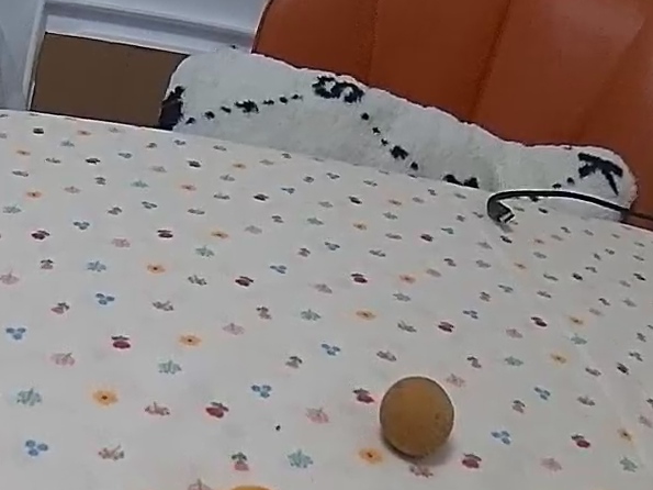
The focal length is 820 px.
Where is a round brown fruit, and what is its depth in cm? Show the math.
Location: (415, 415)
Edge pixels: (417, 376), (417, 461)
Span in pixels = 461 - 376 = 85 px
True span ~ 2.9 cm
Depth = focal length * true span / span in pixels = 820 * 2.9 / 85 = 28.0 cm
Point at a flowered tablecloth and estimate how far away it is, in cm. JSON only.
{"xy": [144, 299], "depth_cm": 31.6}
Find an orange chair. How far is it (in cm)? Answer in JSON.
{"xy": [486, 34], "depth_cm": 83.4}
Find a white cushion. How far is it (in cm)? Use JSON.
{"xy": [387, 123], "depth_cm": 76.7}
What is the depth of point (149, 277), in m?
0.331
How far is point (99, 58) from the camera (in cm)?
151.7
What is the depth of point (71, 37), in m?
1.498
